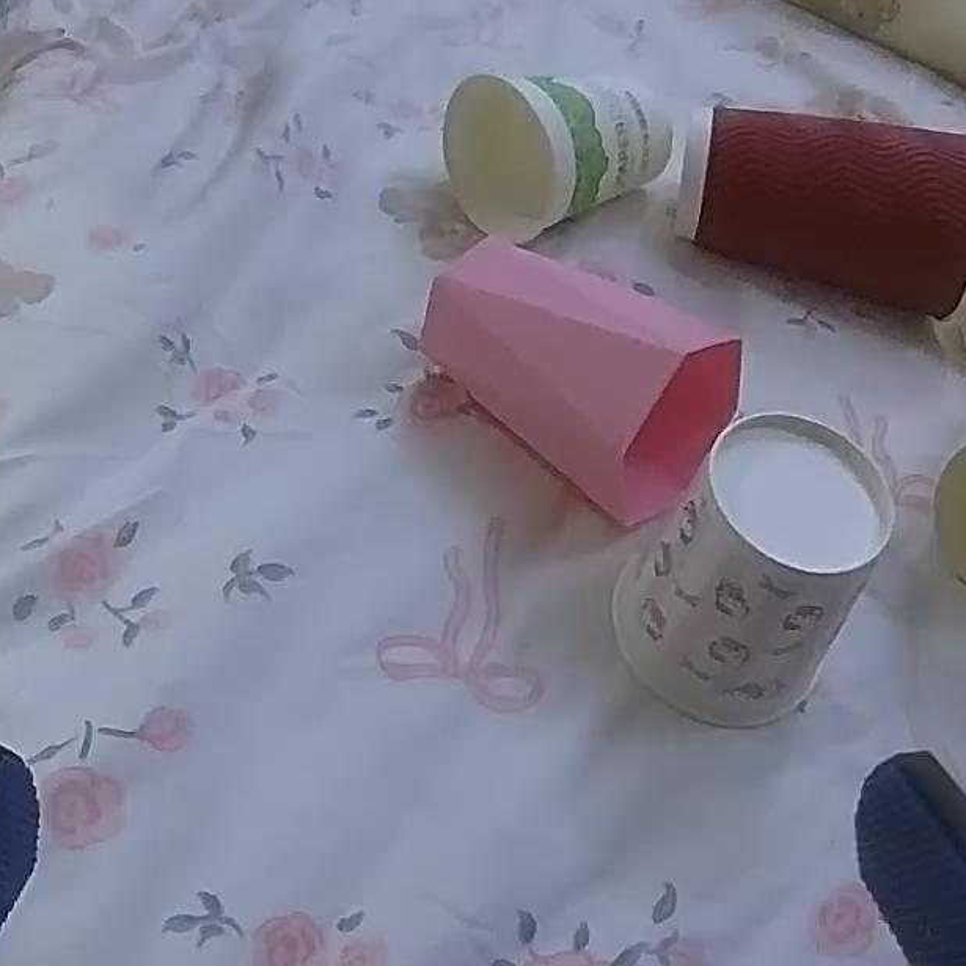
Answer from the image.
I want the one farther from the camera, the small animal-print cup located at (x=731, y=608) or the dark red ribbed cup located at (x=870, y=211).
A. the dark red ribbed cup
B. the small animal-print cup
A
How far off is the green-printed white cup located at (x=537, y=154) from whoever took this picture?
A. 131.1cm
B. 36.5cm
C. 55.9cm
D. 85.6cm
B
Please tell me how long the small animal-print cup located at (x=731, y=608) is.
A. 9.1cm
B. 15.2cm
A
